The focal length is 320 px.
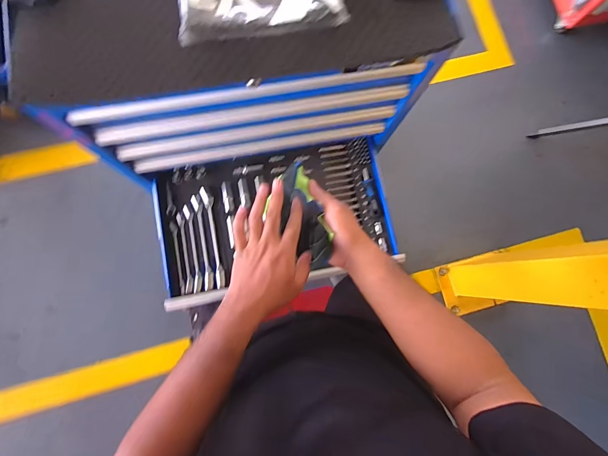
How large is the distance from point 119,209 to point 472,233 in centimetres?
186.1

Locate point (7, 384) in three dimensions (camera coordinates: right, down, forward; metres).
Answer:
(-1.565, 0.826, 1.700)

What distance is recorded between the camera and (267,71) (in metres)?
0.502

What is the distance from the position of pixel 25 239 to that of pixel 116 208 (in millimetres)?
400

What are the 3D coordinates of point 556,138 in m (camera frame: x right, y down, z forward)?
(1.209, -0.427, 1.543)

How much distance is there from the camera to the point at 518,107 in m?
1.607

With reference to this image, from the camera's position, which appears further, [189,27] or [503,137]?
[503,137]

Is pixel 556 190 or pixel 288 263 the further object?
pixel 556 190

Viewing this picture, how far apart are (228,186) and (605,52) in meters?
2.068

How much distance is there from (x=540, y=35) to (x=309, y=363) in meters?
2.241

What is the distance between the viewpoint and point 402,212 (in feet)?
6.847

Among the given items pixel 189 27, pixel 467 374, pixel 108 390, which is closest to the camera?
pixel 467 374

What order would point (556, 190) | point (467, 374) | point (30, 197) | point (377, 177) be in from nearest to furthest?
point (467, 374) → point (377, 177) → point (30, 197) → point (556, 190)

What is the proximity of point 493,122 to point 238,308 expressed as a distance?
72.19 inches

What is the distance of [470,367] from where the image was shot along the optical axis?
0.379 m

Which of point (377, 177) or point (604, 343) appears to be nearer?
point (377, 177)

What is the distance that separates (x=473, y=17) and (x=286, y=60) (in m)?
1.723

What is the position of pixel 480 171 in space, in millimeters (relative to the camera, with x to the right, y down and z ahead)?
(992, -319, 1805)

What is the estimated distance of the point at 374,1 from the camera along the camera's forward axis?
20.22 inches

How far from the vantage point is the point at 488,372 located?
0.373m

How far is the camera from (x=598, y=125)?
1.441 m

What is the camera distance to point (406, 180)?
204.7cm

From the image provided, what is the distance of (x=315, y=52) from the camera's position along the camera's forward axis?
0.491 meters
